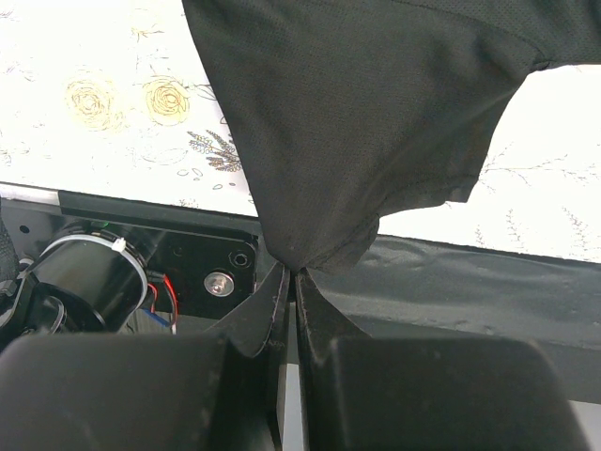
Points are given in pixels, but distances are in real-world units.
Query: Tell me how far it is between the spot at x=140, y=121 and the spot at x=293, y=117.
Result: 8.4 cm
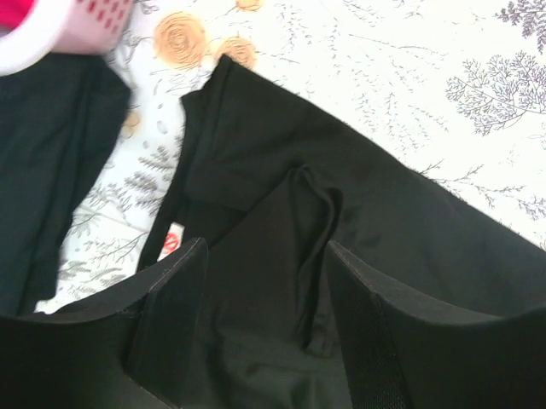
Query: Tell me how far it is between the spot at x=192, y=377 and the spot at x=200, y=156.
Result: 16.1 cm
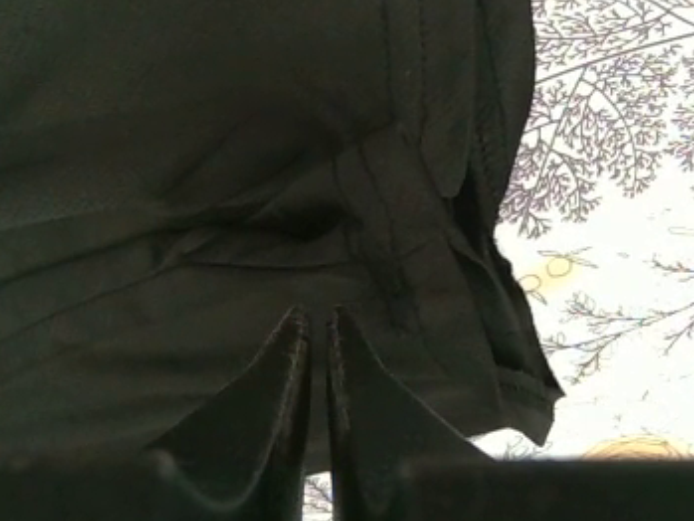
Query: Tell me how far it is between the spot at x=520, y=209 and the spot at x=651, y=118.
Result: 3.8 cm
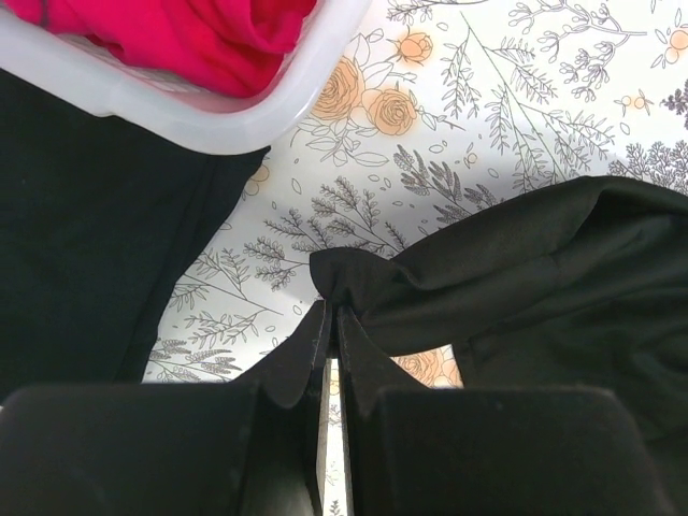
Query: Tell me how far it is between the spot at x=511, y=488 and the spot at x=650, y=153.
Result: 31.7 cm
